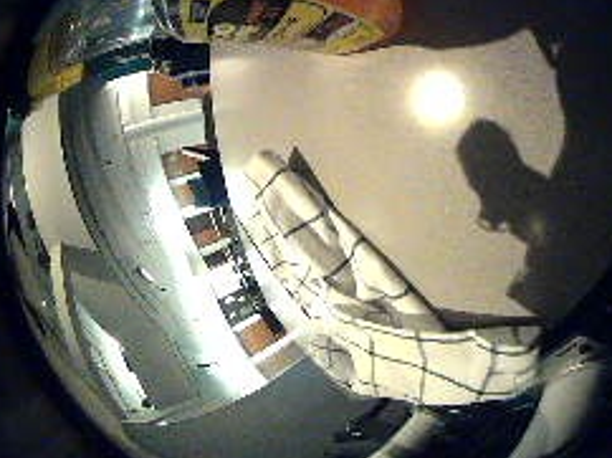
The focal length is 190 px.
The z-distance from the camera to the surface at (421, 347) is 5 inches.
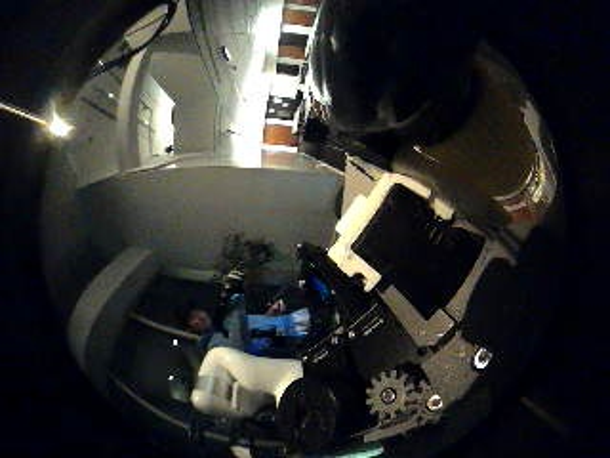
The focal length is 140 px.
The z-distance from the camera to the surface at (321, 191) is 78 inches.
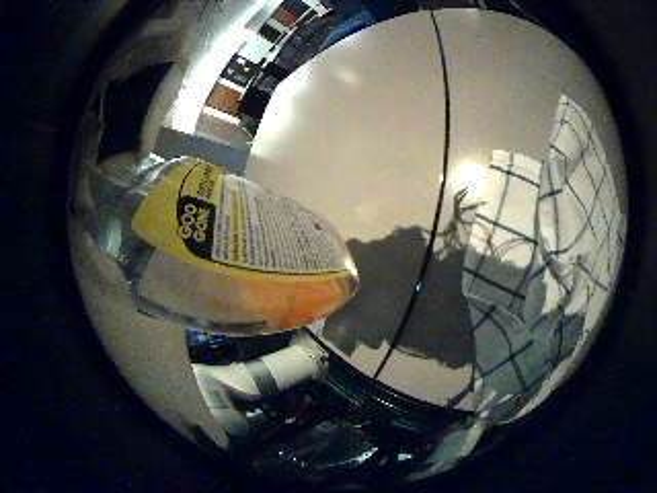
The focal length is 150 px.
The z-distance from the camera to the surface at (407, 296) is 6 inches.
